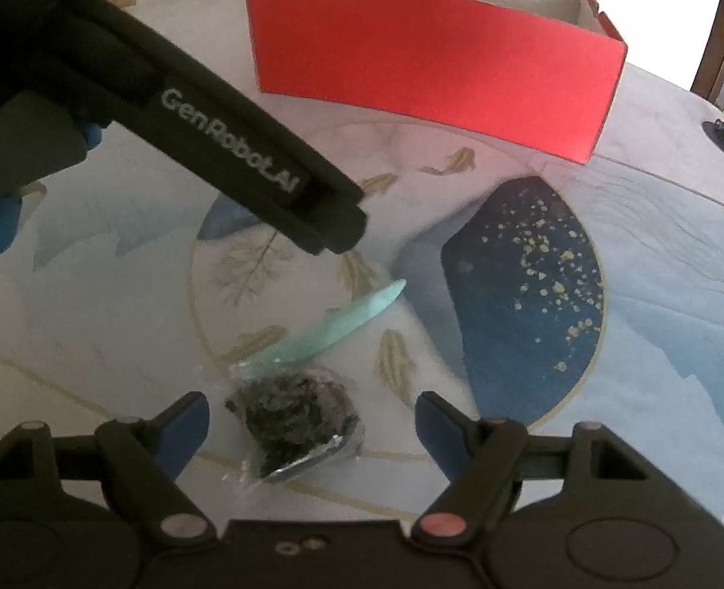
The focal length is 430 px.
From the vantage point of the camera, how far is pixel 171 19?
0.490m

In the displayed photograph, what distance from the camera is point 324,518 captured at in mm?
158

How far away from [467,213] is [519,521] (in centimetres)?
22.5

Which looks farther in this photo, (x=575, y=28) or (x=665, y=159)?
(x=665, y=159)

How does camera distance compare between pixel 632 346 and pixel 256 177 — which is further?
pixel 632 346

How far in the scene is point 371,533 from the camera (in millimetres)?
56

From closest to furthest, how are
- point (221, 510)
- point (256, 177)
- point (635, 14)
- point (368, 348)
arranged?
point (256, 177)
point (221, 510)
point (368, 348)
point (635, 14)

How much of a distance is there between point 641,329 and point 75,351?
315mm

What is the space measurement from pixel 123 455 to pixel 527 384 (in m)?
0.178

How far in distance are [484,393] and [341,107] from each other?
0.247m

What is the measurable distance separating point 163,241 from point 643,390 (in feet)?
0.935

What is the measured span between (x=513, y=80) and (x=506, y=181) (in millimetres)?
72

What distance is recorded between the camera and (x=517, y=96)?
274 mm

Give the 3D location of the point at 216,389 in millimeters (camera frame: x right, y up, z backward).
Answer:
(-66, -44, -189)

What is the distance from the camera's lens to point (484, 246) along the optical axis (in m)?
0.246

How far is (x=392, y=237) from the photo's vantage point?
24.7cm

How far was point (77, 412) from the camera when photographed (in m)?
0.175

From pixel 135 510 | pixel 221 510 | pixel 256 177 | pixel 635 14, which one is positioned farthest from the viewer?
pixel 635 14

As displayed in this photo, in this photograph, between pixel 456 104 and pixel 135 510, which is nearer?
pixel 135 510

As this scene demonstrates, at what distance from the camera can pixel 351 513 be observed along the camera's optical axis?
0.524ft

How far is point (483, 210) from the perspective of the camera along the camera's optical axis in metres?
0.264

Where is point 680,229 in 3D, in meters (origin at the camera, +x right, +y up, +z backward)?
(0.246, 0.049, -0.269)

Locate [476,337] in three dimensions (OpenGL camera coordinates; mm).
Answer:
(57, -21, -211)
